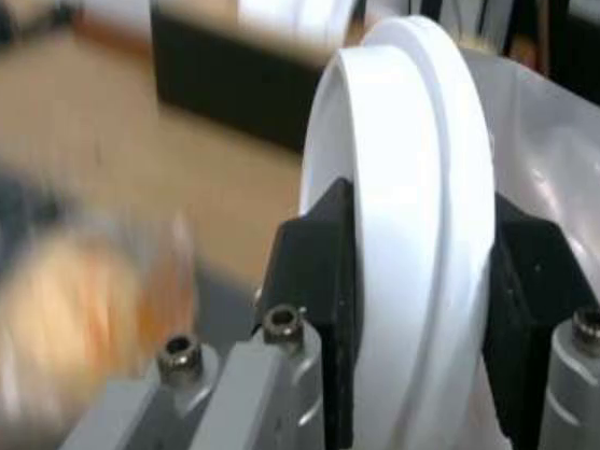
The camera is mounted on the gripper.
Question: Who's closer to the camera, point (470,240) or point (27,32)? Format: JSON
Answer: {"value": "point (470,240)"}

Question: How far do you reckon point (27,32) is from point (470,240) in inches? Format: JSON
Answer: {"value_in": 23.6}

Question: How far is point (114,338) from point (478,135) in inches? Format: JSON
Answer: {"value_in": 8.3}

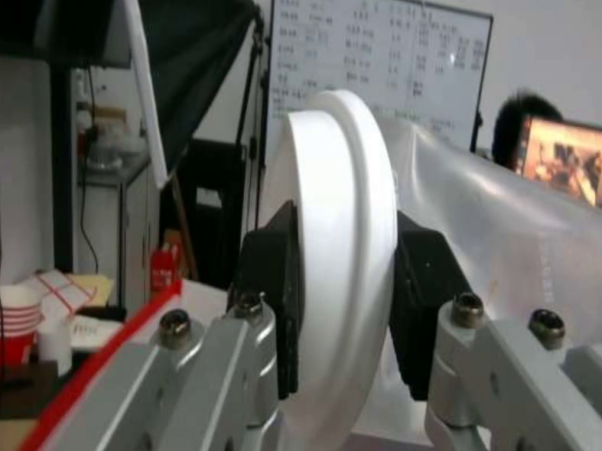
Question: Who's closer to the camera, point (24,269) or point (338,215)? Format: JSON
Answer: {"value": "point (338,215)"}

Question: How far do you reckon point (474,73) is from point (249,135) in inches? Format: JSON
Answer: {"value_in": 59.4}

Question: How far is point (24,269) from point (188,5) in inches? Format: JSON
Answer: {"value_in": 26.8}

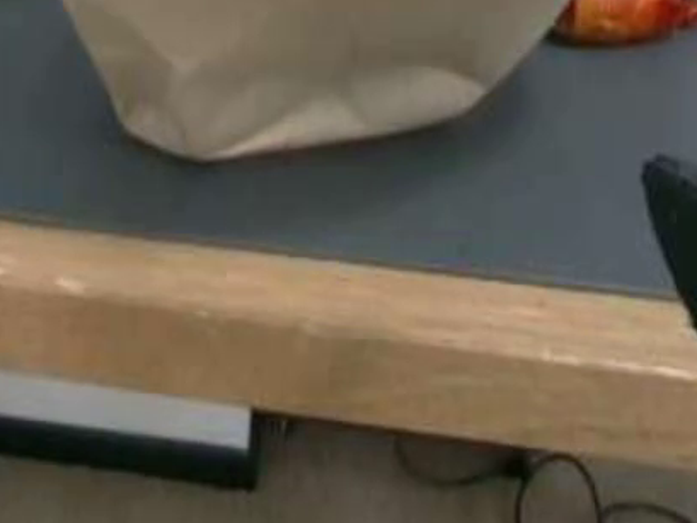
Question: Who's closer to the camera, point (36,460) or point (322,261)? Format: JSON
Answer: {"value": "point (322,261)"}

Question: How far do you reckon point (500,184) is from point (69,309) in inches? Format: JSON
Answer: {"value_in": 4.7}

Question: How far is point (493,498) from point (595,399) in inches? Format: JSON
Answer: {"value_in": 42.0}

